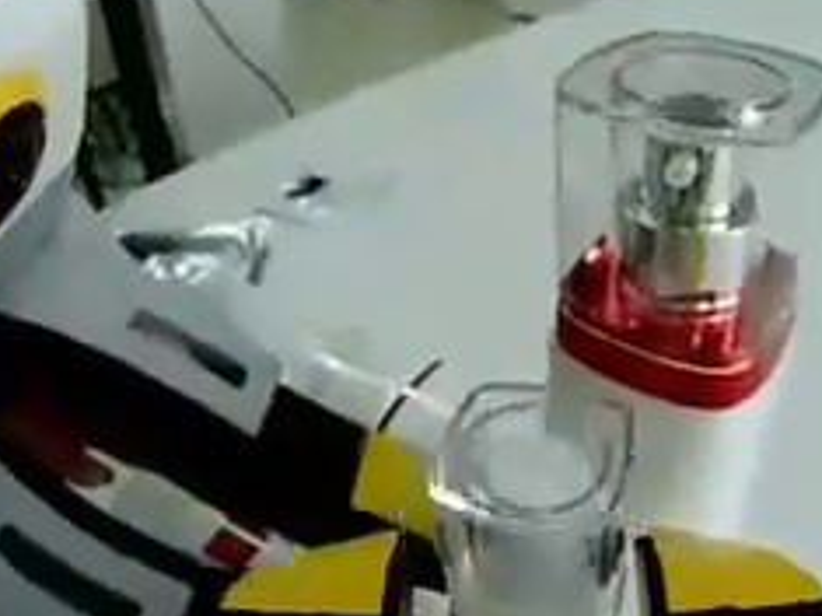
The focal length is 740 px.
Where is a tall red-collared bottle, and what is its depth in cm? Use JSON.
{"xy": [676, 292], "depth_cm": 11.3}
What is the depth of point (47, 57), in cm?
8.6
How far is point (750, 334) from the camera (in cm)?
11.3
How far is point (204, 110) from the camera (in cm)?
196.5
